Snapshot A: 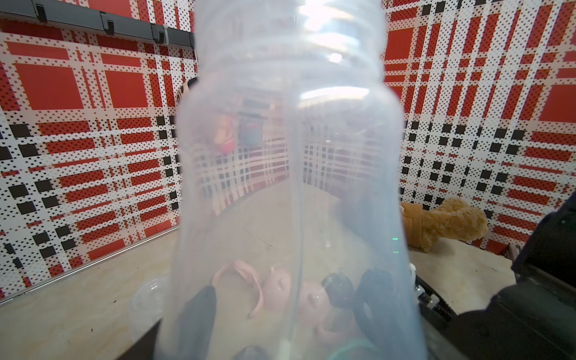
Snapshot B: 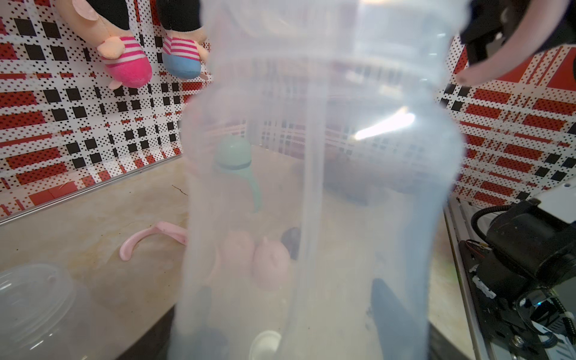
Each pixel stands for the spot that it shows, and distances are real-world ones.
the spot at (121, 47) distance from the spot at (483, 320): 71.7 centimetres
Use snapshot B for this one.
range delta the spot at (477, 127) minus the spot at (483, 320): 21.6 centimetres
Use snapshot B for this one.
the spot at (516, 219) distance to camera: 28.9 centimetres
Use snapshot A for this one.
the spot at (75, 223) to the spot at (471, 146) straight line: 99.5 centimetres
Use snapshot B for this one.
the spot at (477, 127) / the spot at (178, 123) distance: 83.3 centimetres
